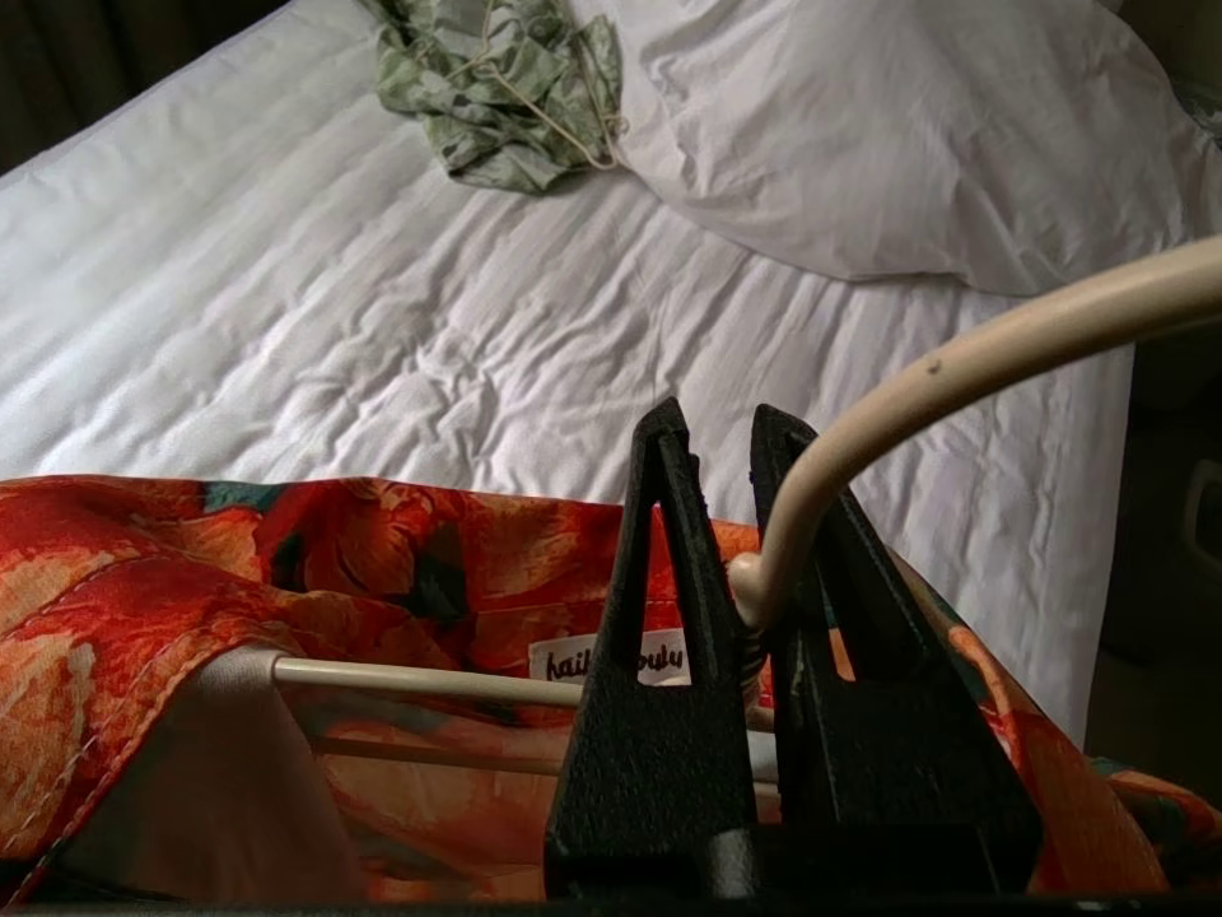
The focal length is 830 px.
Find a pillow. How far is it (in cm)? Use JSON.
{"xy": [876, 135], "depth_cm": 86.6}
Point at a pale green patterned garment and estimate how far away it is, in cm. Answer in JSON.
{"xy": [503, 148], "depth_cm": 96.2}
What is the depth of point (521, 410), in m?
0.78
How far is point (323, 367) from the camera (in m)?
0.77
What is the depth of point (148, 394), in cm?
71.2
